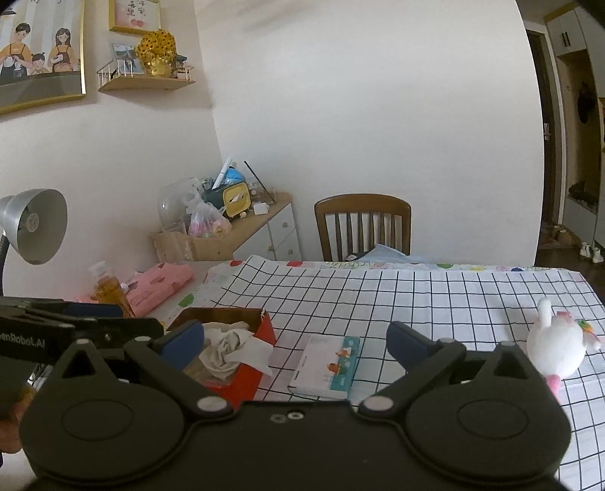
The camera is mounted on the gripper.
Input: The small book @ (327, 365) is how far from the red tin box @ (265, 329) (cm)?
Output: That's roughly 12.3 centimeters.
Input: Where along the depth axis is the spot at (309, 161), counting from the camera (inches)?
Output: 50.3 inches.
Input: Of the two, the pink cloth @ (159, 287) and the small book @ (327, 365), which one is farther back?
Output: the pink cloth
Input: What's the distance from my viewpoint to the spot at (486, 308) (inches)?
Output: 17.5 inches or so.
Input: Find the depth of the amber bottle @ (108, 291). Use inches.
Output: I'd say 19.4 inches.
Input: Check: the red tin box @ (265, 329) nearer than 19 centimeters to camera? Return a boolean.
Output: false
